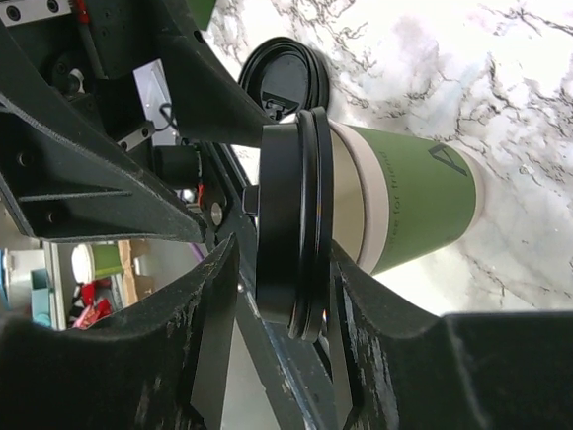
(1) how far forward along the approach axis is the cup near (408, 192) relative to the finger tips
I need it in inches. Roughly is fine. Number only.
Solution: 1
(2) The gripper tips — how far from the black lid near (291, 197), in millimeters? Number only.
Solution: 27
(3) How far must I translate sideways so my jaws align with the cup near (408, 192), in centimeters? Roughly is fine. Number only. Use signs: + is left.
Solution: -5
